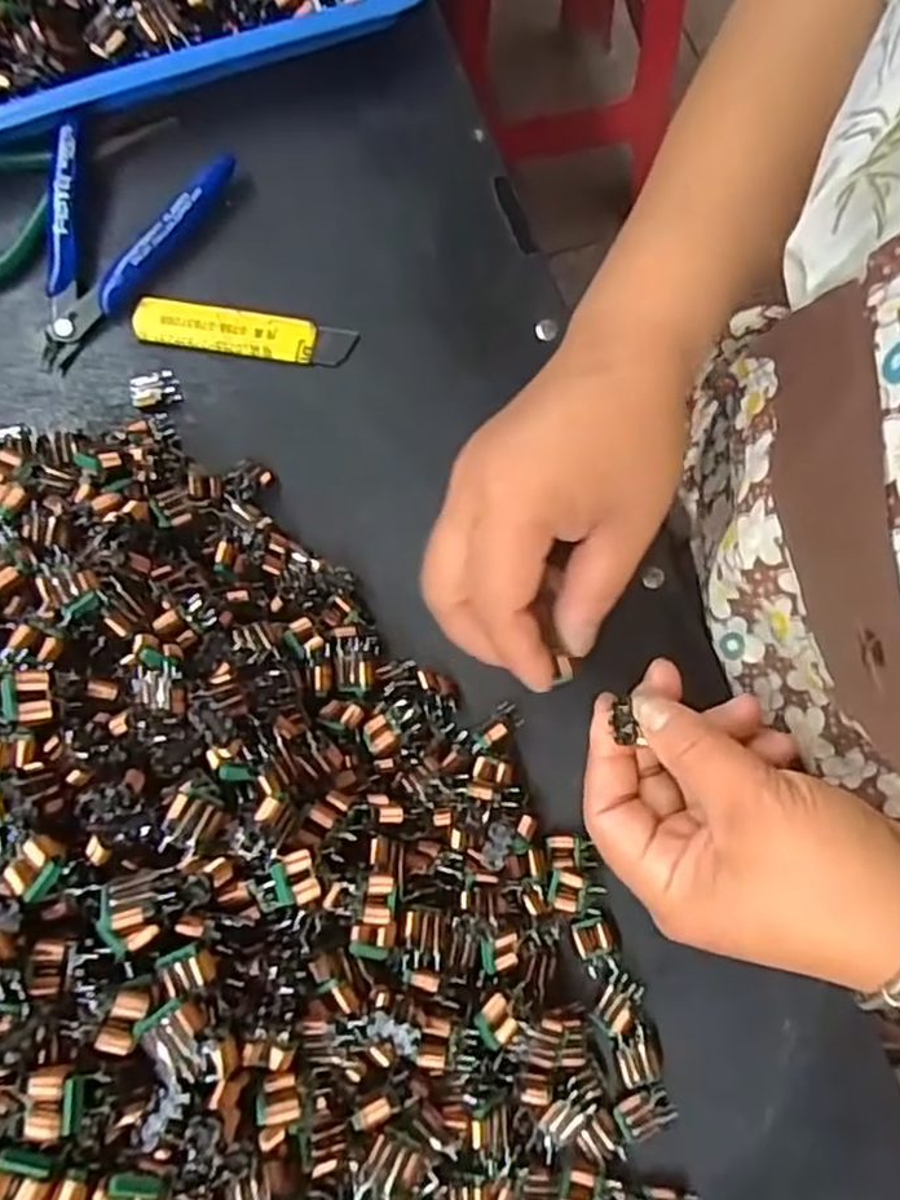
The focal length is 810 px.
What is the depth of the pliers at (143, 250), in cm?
36.2
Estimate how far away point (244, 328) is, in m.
0.36
